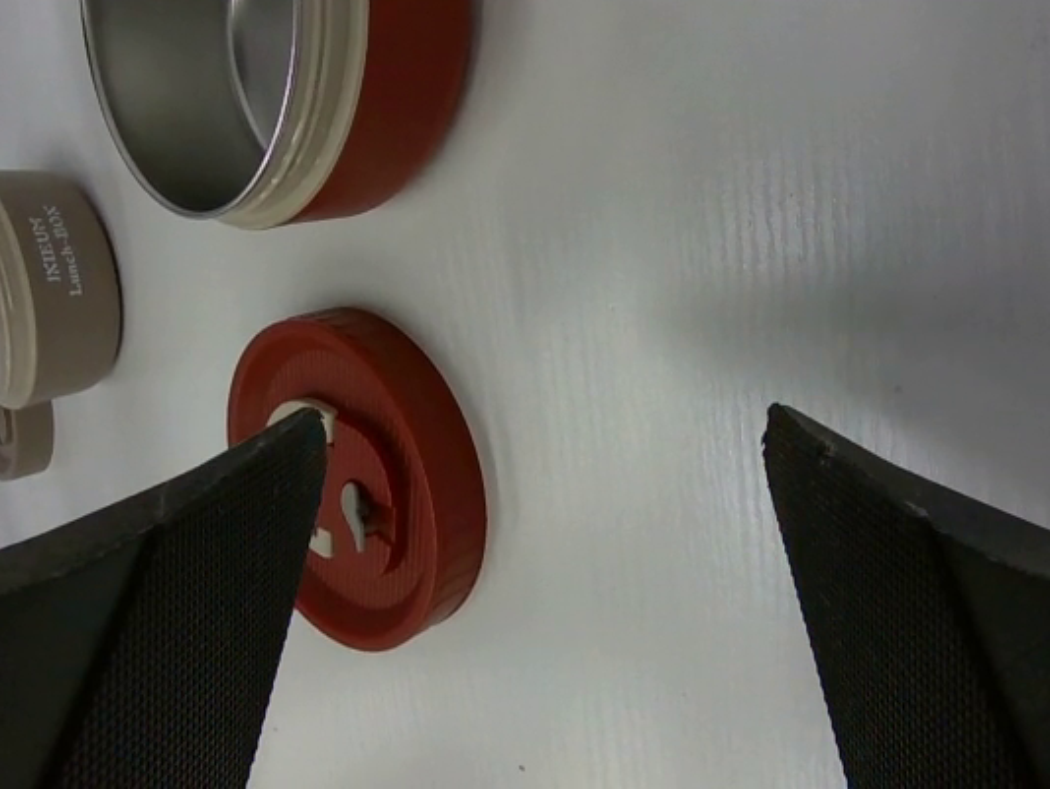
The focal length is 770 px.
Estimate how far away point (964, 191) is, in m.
0.141
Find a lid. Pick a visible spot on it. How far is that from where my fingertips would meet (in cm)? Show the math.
Where the fingertips would meet: at (541, 426), depth ≈ 14.9 cm
Lid: at (394, 557), depth ≈ 24.3 cm
Forward = object depth − fingertip depth = 24.3 − 14.9 = 9.4 cm
Right of the fingertips ≈ -4.8 cm
Down from the fingertips ≈ 5.5 cm
Total distance = √(forward² + right² + down²) = √(9.4² + (-4.8)² + 5.5²) = 11.9 cm
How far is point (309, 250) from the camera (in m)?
0.269
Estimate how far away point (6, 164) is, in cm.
43.8
